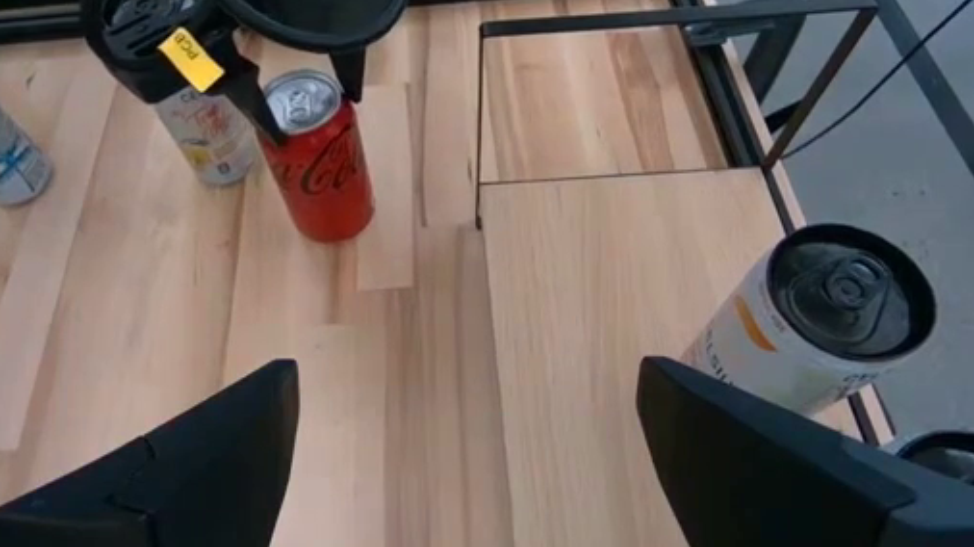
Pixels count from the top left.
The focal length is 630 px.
**Question:** To centre the silver can at pixel column 210, row 128 by extending the frame, which side should I extend, left or right?
**Answer:** Left

**Question:** Which direction, left or right, would you tug the silver can at pixel column 210, row 128 to get it farther from the middle of the image?
**Answer:** Left

